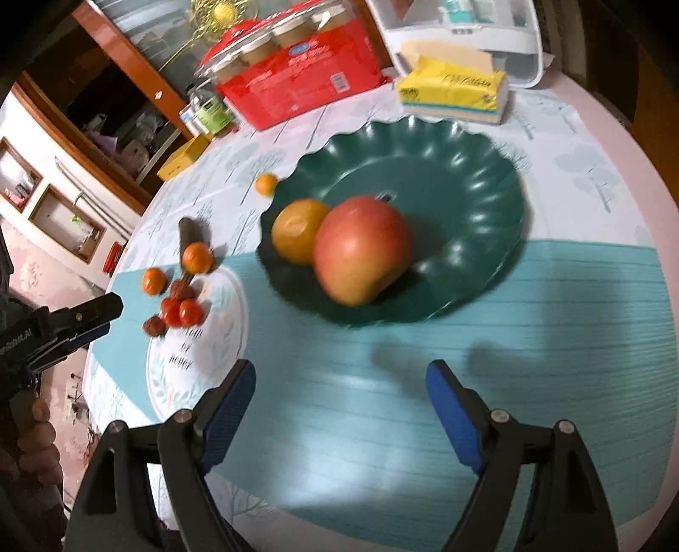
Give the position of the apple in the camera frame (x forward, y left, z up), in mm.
(139, -13, 28)

